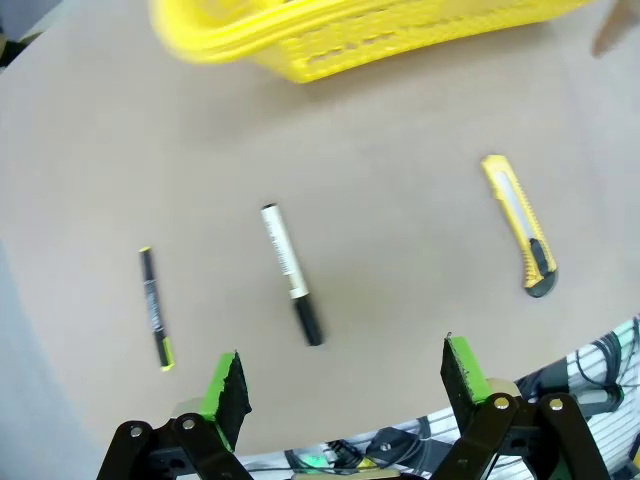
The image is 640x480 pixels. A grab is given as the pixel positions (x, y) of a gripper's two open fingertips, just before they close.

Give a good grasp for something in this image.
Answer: [[505, 252], [543, 206]]

